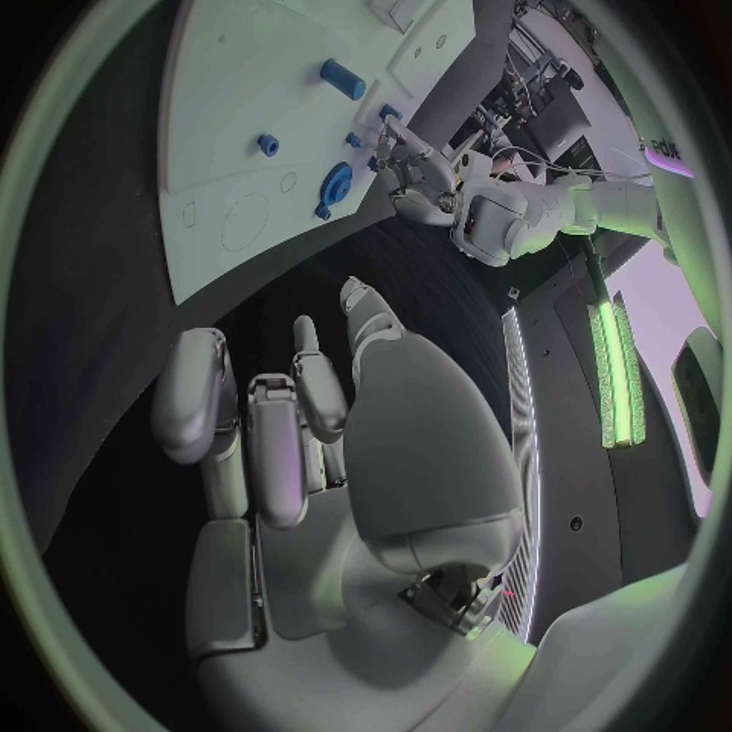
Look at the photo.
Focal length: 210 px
how much behind point column 421, row 307 is point column 443, row 266 20.6 inches
Point column 226, row 261 — depth? 7.8 inches
Point column 285, row 224 or point column 253, row 217: which one is nearer the camera? Point column 253, row 217
What's the depth to point column 212, row 189? 4.7 inches
Checking: how far is point column 324, row 168 from my camera right now? 8.7 inches
